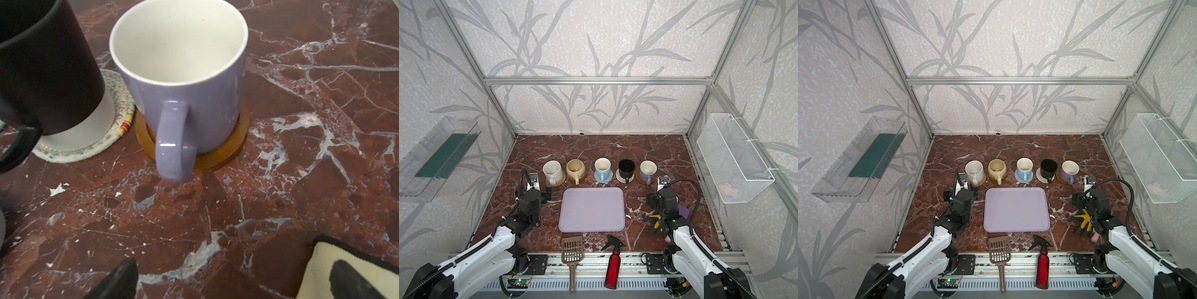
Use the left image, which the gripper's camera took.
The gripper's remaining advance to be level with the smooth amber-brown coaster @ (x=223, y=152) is 11.0 cm.
